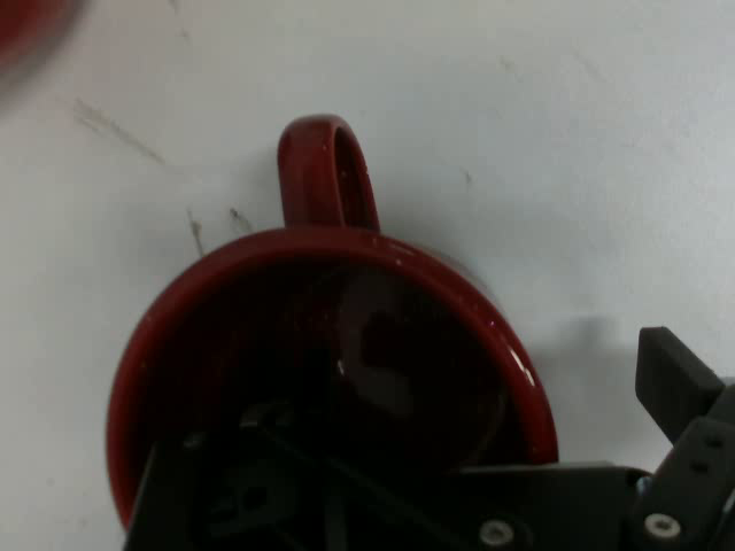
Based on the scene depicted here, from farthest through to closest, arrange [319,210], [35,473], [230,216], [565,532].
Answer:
[35,473]
[230,216]
[319,210]
[565,532]

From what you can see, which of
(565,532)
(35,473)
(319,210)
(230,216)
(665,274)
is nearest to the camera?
(565,532)

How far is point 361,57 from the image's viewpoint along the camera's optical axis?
22.2 centimetres

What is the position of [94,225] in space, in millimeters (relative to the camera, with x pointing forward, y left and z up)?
(243, 95, 17)

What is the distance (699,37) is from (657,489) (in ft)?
0.503

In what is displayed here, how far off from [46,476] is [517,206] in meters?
0.193

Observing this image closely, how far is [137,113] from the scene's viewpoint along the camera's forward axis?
0.237m

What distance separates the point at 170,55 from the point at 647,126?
6.04 inches

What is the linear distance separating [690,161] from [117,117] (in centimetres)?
18.4

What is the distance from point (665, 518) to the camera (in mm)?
96

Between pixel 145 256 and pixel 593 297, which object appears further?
pixel 145 256

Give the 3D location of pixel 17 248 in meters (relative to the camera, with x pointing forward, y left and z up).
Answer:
(0.249, 0.124, 0.009)

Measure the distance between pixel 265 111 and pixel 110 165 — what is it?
0.058 meters

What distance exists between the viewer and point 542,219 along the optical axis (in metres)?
0.217

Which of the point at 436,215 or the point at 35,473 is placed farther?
the point at 35,473

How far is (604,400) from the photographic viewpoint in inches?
8.63

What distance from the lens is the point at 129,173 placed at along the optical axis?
0.784ft

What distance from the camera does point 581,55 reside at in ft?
0.691

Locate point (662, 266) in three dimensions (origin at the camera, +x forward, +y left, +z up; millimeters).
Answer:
(213, -89, 2)

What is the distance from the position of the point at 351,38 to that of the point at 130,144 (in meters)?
0.083

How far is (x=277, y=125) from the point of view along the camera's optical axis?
0.229m

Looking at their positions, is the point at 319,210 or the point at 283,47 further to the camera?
the point at 283,47

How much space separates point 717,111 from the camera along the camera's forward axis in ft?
0.675
